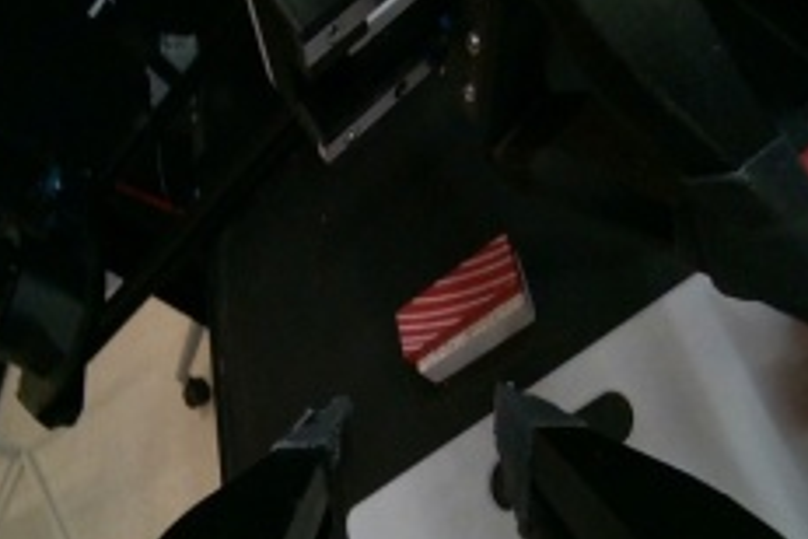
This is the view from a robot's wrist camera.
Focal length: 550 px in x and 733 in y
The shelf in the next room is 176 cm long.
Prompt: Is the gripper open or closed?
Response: The gripper is open.

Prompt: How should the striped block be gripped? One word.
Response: Gently

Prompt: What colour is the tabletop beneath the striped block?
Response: It is black.

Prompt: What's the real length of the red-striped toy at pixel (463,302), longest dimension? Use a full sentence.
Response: The physical length of the red-striped toy at pixel (463,302) comes to roughly 7.6 centimetres.

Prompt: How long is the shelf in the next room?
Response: The shelf is 176 cm long.

